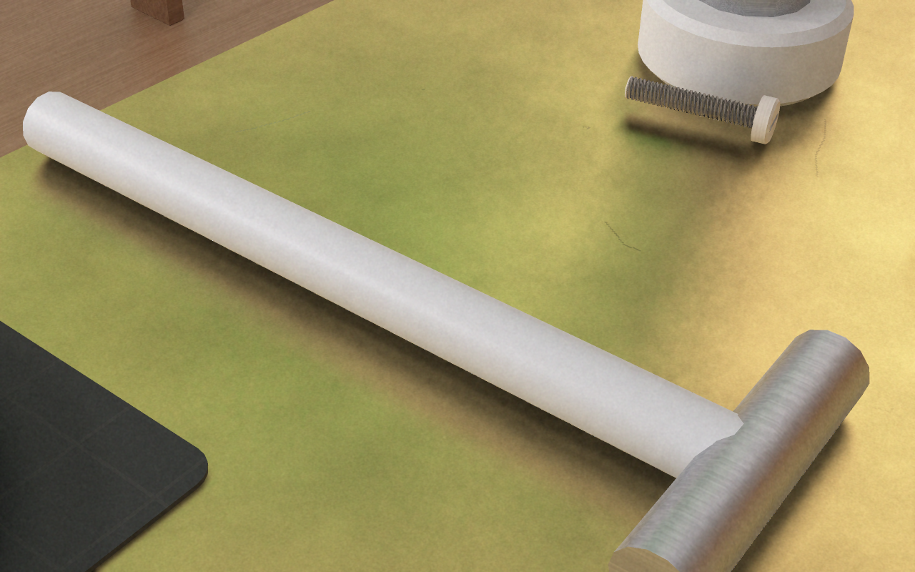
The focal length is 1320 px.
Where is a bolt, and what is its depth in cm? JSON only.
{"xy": [709, 106], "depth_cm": 54.1}
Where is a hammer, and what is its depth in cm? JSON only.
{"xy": [506, 344], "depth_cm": 40.5}
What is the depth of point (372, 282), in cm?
42.9
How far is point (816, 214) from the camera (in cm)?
50.3
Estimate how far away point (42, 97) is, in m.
0.510
